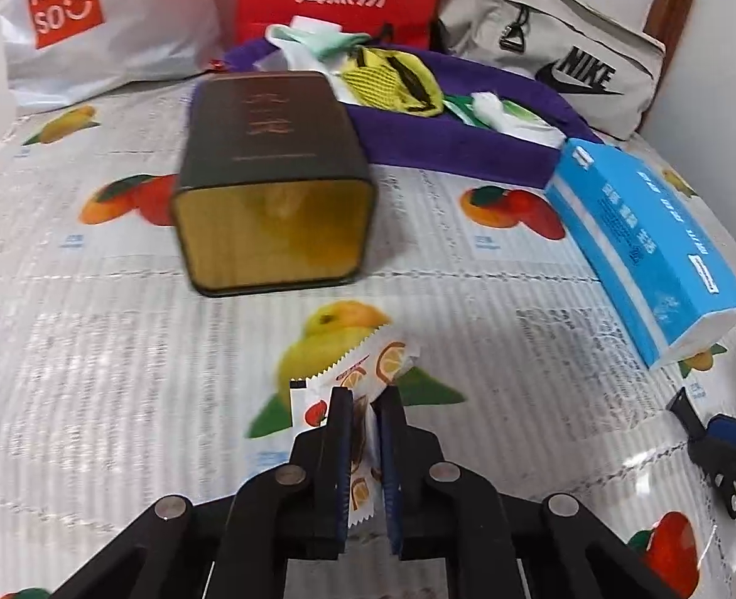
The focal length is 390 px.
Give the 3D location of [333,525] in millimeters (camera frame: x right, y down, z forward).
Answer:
(-6, 41, 62)

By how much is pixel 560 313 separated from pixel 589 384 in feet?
0.151

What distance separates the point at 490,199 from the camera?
254mm

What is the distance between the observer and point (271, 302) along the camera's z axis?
17.3 centimetres

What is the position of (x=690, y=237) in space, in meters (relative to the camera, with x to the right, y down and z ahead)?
(0.198, -0.038, 0.173)

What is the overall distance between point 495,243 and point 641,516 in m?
0.176

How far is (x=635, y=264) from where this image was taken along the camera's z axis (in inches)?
7.38

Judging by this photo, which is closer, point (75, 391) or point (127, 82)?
point (75, 391)

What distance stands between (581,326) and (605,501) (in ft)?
0.327

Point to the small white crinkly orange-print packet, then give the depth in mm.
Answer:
(363,373), 115 mm

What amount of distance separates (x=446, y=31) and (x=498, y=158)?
261mm

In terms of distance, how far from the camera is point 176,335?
0.153 m

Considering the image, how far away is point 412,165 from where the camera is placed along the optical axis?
260mm

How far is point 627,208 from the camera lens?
7.45 inches

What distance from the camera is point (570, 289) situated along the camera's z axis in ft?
0.698

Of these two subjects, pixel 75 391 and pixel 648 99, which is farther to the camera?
pixel 648 99

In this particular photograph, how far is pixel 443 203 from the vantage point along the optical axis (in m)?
0.240

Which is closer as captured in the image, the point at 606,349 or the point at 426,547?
the point at 426,547
